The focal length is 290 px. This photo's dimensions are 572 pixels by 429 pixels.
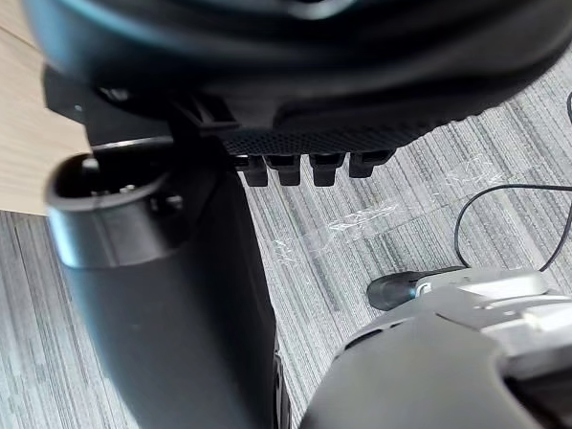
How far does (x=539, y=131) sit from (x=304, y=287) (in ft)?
1.757

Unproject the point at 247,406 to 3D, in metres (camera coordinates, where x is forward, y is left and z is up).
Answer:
(0.066, 0.009, -0.044)

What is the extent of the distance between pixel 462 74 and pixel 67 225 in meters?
0.073

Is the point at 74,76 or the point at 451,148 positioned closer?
the point at 74,76

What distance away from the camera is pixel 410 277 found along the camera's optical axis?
19.93 inches

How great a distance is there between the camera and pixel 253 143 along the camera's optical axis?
2.90 inches

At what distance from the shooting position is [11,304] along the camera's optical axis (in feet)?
2.931

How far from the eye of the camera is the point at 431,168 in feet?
1.853

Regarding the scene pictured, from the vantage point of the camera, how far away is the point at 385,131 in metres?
0.068

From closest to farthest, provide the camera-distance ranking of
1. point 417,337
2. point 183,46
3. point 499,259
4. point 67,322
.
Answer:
1. point 183,46
2. point 417,337
3. point 499,259
4. point 67,322

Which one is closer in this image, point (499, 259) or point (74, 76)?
point (74, 76)

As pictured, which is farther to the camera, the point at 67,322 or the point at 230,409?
the point at 67,322

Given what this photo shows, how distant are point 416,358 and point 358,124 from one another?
95mm

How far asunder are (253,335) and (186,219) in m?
0.035

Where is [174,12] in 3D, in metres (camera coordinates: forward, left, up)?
(0.041, 0.015, 0.028)

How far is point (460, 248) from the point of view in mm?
534

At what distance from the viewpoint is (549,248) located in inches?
19.27

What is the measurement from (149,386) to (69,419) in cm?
106.0

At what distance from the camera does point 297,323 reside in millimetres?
620

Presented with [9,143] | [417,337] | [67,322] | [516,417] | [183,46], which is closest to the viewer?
[183,46]

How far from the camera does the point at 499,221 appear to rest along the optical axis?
0.517m

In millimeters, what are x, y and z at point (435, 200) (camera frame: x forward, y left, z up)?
(556, -293, 27)

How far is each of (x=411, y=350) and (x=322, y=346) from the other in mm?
531
